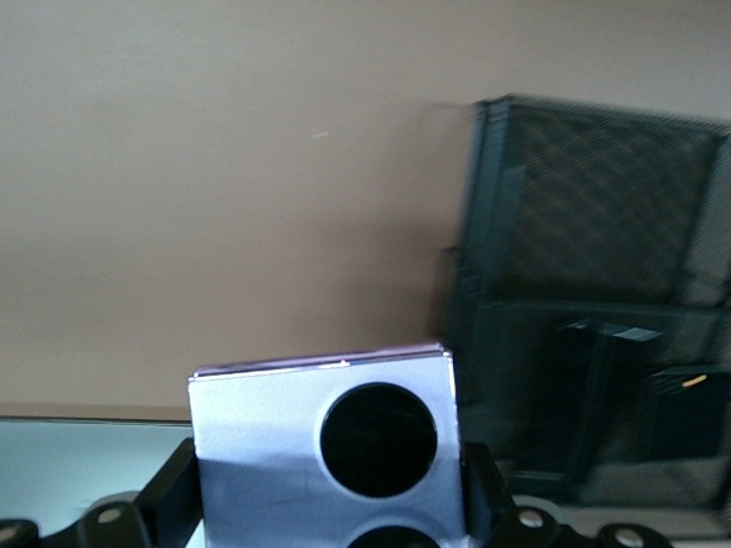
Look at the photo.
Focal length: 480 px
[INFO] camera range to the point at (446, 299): 18.7 inches
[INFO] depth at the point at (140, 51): 15.6 inches
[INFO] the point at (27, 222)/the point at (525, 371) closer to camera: The point at (525, 371)
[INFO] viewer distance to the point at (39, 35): 15.3 inches
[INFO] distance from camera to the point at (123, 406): 18.9 inches
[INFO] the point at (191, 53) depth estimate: 15.7 inches
